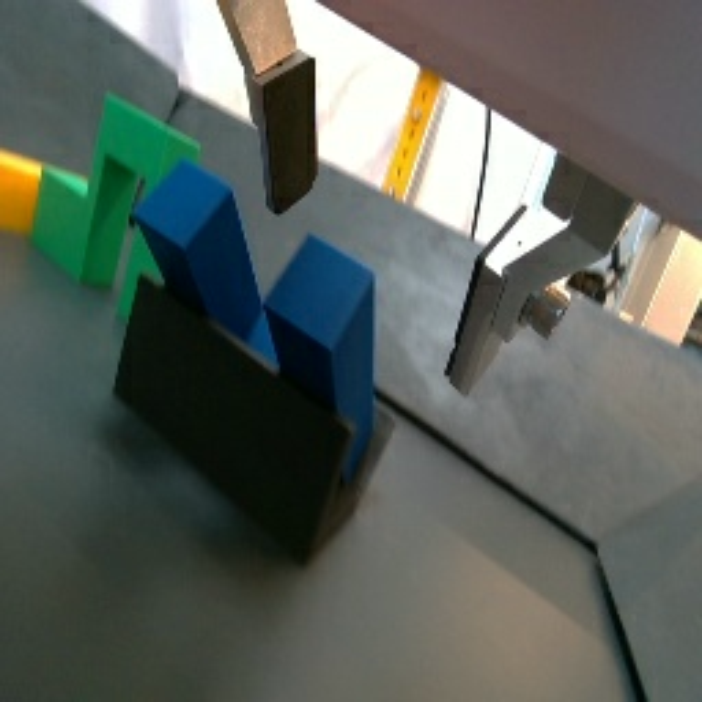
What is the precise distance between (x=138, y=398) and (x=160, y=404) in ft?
0.05

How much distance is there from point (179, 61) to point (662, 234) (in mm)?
3955

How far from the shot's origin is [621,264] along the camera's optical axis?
1008mm

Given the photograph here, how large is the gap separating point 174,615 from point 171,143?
223mm

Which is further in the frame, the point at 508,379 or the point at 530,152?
the point at 530,152

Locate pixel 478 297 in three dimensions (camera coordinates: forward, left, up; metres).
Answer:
(0.108, -0.034, 0.011)

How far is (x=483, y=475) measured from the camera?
0.37m

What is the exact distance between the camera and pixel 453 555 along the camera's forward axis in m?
0.24

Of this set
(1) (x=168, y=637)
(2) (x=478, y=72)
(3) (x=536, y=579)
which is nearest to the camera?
(2) (x=478, y=72)

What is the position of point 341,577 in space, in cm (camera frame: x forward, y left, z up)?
(18.1, 0.1, -7.1)

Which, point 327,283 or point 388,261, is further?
point 388,261

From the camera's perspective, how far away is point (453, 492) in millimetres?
310

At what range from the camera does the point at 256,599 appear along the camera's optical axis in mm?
150

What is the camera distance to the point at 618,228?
0.274 ft

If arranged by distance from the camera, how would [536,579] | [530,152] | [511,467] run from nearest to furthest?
[536,579] → [511,467] → [530,152]

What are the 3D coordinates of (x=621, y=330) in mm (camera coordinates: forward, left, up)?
(428, -280, 18)

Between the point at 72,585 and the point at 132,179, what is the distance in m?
0.25

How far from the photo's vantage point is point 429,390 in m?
0.40

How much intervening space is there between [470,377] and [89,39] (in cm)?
57.8

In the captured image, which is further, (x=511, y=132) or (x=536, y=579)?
(x=511, y=132)

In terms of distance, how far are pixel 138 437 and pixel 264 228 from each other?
0.34 metres

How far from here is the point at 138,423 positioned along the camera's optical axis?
7.98 inches

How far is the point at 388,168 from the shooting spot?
58.9 cm
